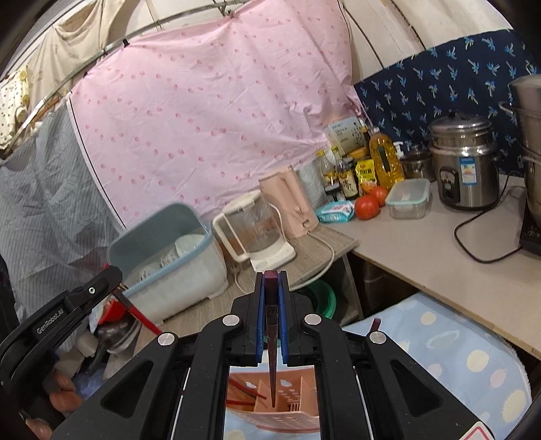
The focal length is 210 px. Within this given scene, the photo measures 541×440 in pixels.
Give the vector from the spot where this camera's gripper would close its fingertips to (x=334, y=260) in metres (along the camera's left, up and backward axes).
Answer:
(-0.170, -0.052, -0.423)

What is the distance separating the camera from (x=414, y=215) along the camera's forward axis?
1.756 ft

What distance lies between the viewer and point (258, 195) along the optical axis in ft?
2.035

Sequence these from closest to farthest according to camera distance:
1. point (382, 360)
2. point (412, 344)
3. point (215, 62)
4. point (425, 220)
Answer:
point (382, 360), point (412, 344), point (425, 220), point (215, 62)

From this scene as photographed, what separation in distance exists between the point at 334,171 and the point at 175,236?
732 mm

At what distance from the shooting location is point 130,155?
64.6 cm

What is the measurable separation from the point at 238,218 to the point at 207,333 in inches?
22.77

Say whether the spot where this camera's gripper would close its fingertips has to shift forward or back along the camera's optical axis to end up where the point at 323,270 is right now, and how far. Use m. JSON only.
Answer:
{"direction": "forward", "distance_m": 0.420}

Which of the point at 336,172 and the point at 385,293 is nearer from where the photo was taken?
the point at 385,293

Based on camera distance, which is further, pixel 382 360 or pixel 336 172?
pixel 336 172

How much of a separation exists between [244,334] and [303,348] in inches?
0.94

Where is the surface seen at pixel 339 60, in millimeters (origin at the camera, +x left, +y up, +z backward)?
(-335, 833, -754)

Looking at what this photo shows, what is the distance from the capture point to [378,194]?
68.8 centimetres

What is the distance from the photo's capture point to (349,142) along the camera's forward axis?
3.048 ft

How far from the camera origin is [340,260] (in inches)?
25.67

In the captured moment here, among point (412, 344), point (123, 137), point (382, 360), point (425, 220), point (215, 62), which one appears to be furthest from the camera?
point (215, 62)

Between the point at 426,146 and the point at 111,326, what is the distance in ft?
5.117

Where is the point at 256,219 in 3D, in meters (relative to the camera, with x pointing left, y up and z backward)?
(0.049, 0.026, -0.644)

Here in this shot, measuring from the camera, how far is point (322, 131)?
0.939 metres

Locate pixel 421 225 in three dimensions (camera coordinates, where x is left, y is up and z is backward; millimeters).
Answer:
(-436, 6, -503)

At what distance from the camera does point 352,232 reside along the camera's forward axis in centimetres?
66.2

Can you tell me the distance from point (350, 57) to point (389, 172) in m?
0.673

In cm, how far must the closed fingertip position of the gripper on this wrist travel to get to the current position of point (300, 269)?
46.0

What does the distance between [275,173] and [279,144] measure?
0.241 metres

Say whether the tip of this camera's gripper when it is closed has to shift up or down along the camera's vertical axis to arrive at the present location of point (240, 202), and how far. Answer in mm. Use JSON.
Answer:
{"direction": "up", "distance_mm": 110}

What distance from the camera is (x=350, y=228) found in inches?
27.17

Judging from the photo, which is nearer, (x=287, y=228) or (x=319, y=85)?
(x=287, y=228)
